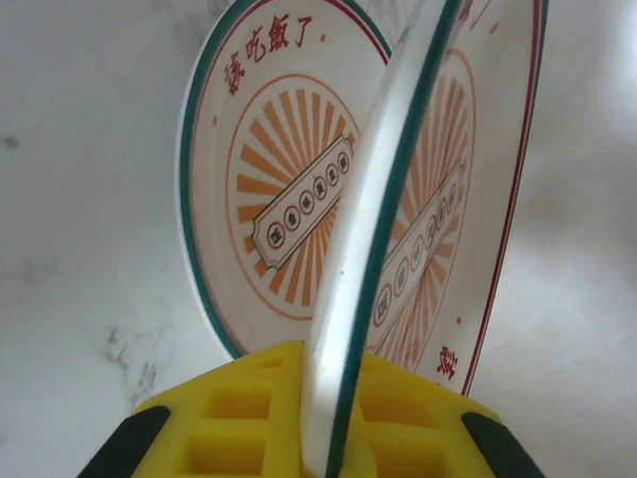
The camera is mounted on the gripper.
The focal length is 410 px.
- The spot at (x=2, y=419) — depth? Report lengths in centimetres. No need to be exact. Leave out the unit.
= 11
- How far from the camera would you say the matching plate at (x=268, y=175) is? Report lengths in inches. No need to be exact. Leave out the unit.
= 7
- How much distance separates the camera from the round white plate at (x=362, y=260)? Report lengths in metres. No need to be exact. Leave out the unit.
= 0.05
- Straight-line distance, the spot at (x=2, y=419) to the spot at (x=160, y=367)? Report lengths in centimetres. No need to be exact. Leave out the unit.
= 5
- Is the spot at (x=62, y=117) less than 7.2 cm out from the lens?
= No.
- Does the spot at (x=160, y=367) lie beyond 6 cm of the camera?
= Yes.
